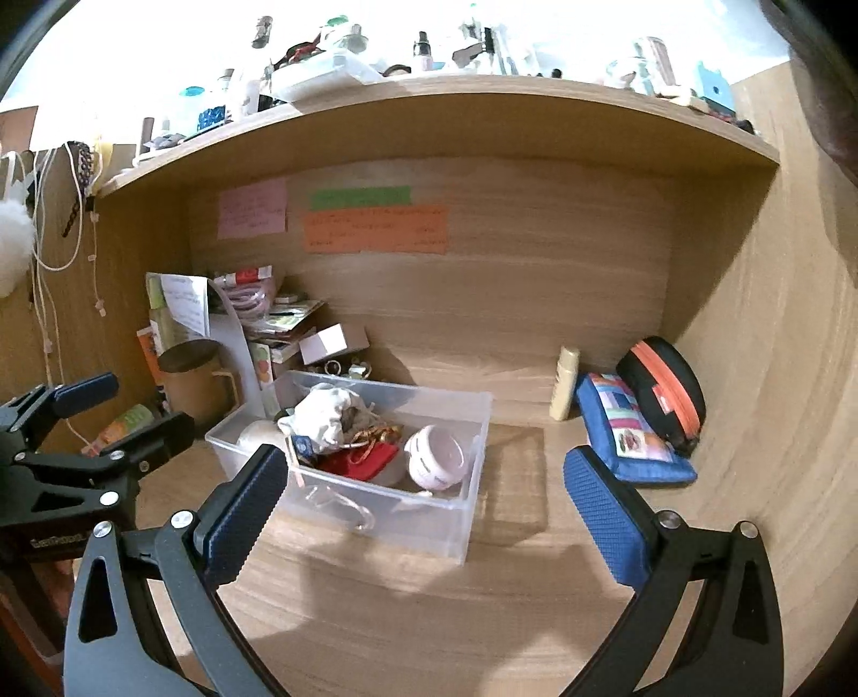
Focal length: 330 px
Q: Does hugging the right side of the frame give less or more clearance from the orange zip @ <664, 394> than hugging the left side?
A: less
Q: If a function returns true when its first argument is farther from the camera, does `check(the cream bottle @ <566, 383>, the orange zip @ <664, 394>)` return true?
A: yes
